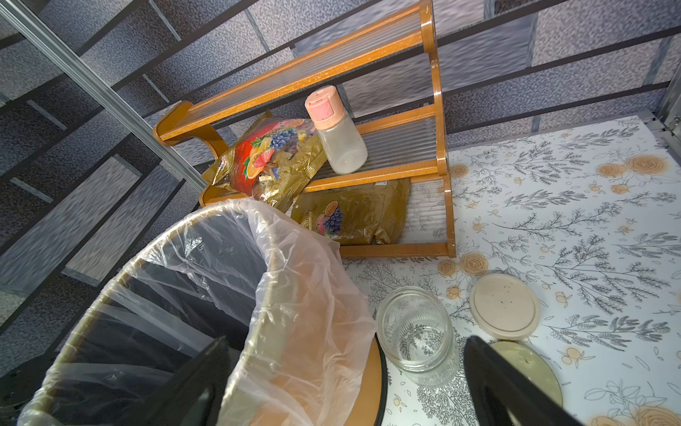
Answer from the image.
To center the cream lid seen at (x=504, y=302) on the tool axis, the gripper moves 21.4 centimetres to the right and 15.2 centimetres down.
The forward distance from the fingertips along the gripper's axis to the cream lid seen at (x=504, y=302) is 17.6 centimetres.
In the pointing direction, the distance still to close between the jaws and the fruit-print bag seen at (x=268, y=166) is 33.4 centimetres.
